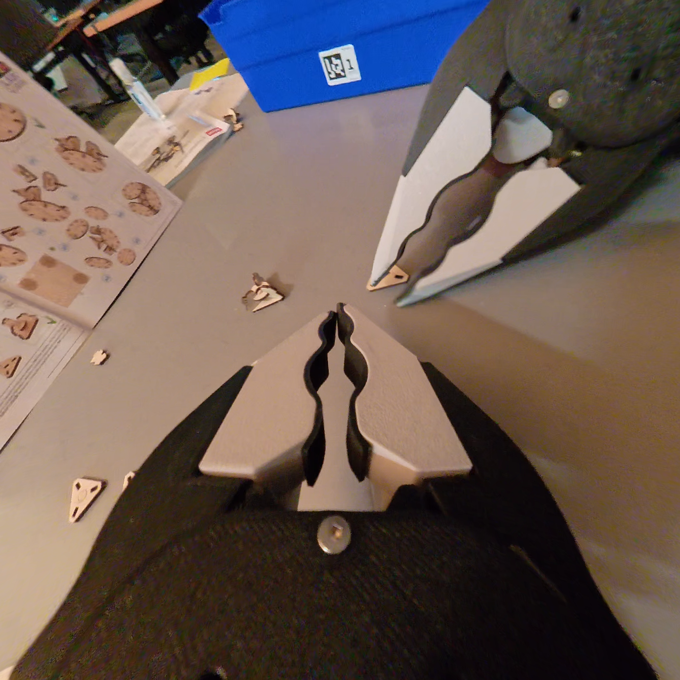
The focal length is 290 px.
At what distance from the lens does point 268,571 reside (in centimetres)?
4.6

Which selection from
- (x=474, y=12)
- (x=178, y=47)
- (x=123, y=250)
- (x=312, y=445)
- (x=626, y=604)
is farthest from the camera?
(x=178, y=47)

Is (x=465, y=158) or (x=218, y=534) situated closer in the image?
(x=218, y=534)

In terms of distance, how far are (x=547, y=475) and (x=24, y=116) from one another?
478 mm

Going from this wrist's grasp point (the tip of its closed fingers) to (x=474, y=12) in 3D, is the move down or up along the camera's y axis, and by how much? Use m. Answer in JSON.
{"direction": "up", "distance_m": 0.256}

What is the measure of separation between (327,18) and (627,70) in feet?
0.96

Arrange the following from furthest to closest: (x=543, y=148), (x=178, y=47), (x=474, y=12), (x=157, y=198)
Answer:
(x=178, y=47) → (x=157, y=198) → (x=474, y=12) → (x=543, y=148)

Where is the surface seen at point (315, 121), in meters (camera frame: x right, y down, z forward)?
(-0.029, -0.257, 0.336)

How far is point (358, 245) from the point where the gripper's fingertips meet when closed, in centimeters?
9.7

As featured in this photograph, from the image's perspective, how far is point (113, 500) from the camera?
19.5cm

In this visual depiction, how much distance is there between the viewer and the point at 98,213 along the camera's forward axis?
0.29 m

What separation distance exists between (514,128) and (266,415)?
0.17 m

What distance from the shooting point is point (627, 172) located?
11.7 cm

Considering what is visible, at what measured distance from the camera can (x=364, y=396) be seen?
0.08 m

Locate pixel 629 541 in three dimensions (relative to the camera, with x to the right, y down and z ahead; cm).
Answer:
(11.3, 7.9, 11.1)

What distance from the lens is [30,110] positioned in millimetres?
260

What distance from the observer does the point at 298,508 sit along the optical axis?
15.5cm

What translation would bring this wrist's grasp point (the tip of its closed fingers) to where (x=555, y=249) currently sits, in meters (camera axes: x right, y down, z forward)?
(0.131, -0.041, 0.021)

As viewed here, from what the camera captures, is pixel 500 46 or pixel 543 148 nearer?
pixel 500 46

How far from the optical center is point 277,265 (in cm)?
24.8

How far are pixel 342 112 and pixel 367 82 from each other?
37 millimetres

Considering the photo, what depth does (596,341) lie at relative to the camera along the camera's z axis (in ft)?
0.48

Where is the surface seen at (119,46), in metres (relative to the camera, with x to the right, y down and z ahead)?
(-2.685, -3.574, 3.475)

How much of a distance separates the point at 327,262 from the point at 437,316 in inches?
3.97

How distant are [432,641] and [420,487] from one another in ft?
0.08

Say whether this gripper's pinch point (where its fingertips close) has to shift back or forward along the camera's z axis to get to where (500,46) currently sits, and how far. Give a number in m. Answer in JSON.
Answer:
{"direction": "back", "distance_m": 0.041}

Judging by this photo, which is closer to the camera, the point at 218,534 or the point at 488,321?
the point at 218,534
